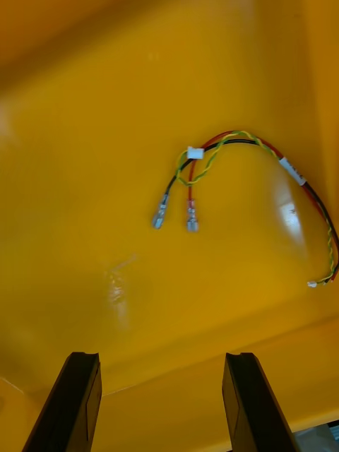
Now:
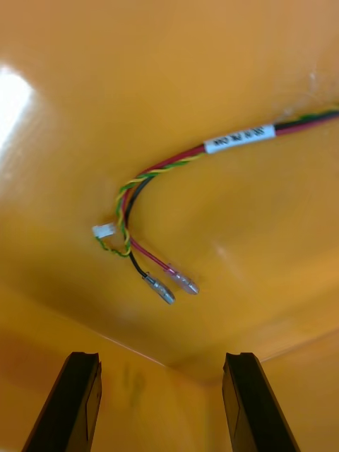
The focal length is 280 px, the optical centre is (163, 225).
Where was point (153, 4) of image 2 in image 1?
[64, 211]
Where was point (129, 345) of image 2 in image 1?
out of view
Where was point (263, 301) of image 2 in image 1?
[100, 355]
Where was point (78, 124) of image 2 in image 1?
[10, 243]
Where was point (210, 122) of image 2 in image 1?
[82, 260]
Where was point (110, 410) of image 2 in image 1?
out of view
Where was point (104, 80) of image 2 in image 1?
[31, 230]
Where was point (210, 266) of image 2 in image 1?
[70, 329]
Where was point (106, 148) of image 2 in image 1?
[22, 257]
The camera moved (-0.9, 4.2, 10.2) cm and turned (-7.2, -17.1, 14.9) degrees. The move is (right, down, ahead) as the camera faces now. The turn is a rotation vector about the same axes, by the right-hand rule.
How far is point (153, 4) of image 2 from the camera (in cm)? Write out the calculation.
Match in image 1: (64, 211)
Lens distortion: too large to triangulate
Estimated depth ≈ 7.8 cm
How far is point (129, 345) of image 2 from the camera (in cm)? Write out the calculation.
Match in image 1: out of view, so can't triangulate
Estimated depth ≈ 18.9 cm
